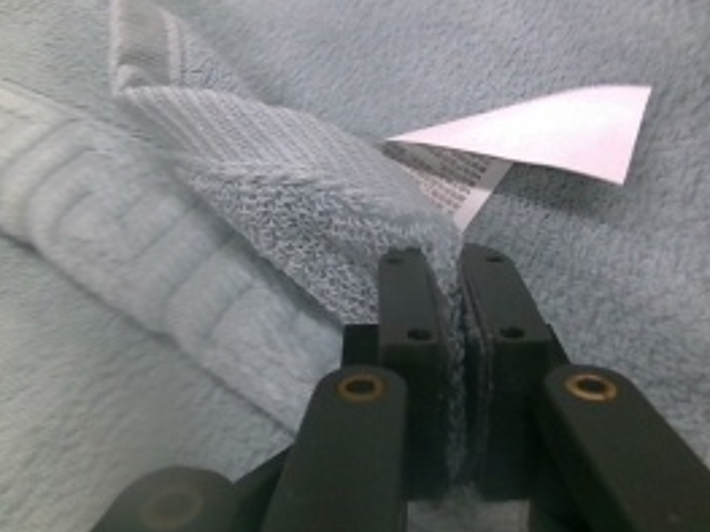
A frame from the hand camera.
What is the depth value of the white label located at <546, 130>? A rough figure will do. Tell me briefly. 117 millimeters, roughly.
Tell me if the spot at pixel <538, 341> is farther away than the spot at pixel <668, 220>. No
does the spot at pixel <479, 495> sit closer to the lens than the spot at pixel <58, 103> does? Yes
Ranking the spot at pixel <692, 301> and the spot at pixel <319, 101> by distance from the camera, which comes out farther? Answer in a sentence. The spot at pixel <319, 101> is further away.
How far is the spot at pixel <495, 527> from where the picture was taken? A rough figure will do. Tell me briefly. Approximately 82 millimeters.
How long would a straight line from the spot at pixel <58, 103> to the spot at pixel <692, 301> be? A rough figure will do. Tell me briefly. Around 168 millimeters.
